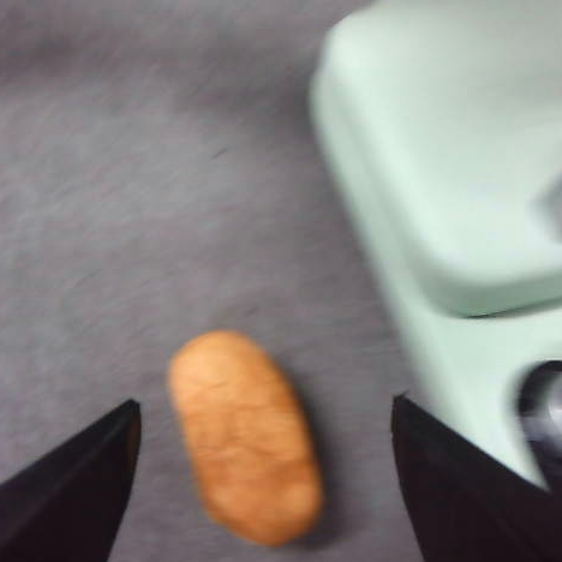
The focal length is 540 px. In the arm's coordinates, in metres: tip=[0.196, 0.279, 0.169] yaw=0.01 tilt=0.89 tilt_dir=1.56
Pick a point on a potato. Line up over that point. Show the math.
Potato: at (244, 423)
Spot straight below the gripper: (257, 491)
Gap right in the image: about -0.006 m
Gap up in the image: about 0.026 m
Image right, in the arm's axes = (cos(yaw), sin(yaw)) = (cos(0.01), sin(0.01)) = (1.000, 0.010)
Image up, in the arm's axes = (-sin(yaw), cos(yaw)) = (-0.010, 1.000)
Move = gap right * image right + gap up * image up = -0.006 * (1.000, 0.010) + 0.026 * (-0.010, 1.000) = (-0.006, 0.026) m
New position = tip + move = (0.196, 0.279) + (-0.006, 0.026) = (0.190, 0.305) m
Distance to move = sqrt((-0.006)^2 + 0.026^2) = 0.027 m
Lined up to begin with (within 0.02 m)? 0.027 >= 0.02, so no
